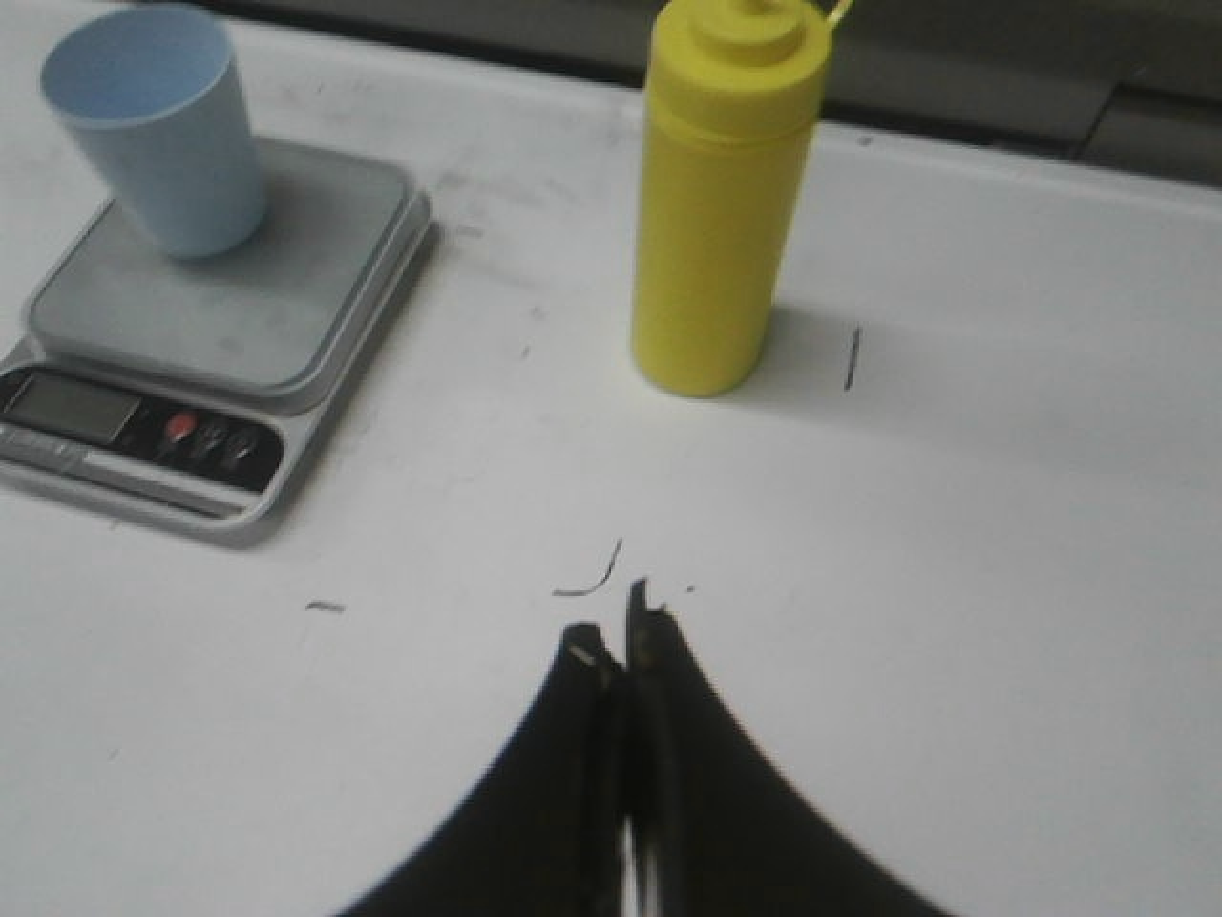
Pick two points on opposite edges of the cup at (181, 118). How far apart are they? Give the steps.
Actual size ~ 6.9 cm
Edges: (102, 177), (239, 77)
Size in the image = sqrt((239 - 102)**2 + (177 - 77)**2) = 170 px
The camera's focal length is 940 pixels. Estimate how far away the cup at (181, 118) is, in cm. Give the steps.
Depth = focal length * actual size / size in the image = 940 * 6.9 / 170 = 38.2 cm
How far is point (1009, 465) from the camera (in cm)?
42.3
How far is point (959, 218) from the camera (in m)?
0.511
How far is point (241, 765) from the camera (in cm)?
34.5
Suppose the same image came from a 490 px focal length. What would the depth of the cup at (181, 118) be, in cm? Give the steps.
Depth = focal length * actual size / size in the image = 490 * 6.9 / 170 = 19.9 cm
